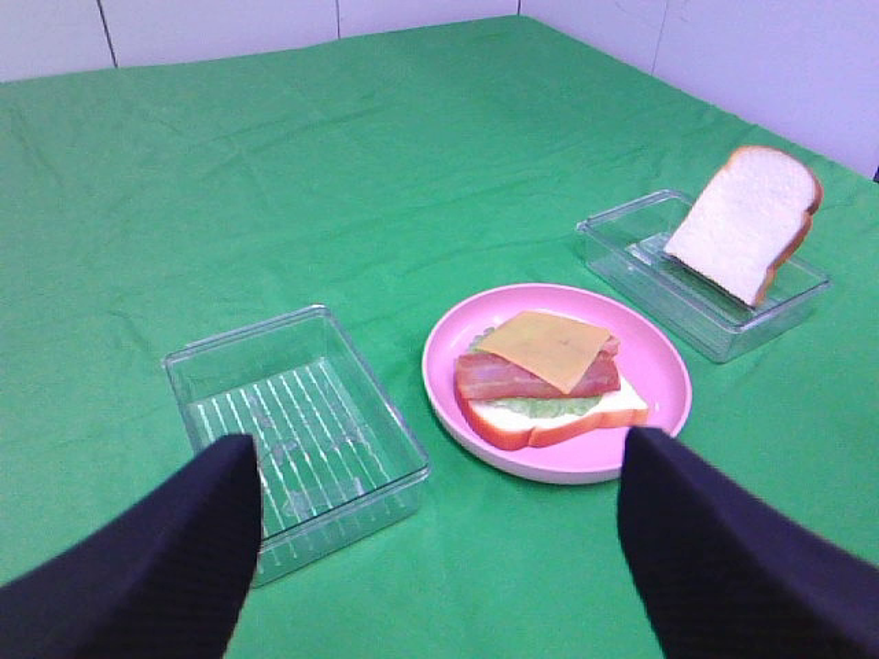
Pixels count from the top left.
Q1. Which direction of camera yaw, right or left, would take the round pink plate located at (651,364) farther from the middle of the image?
A1. left

Q2. If you convert top-origin pixel y to y-up coordinates using y' = height - y, which has the smaller y', the bread slice located at (749,218) or the thin yellow cheese square located at (554,346)?
A2. the thin yellow cheese square

Q3. Is the list [the sandwich located at (539,380), the bread slice located at (749,218)] already sorted by image x from smallest to largest, with x growing rightward?
A3. yes

Q4. To tow the round pink plate located at (651,364) further from the centre of the photo, which side of it should the rope be tied to, left or right?
A4. right

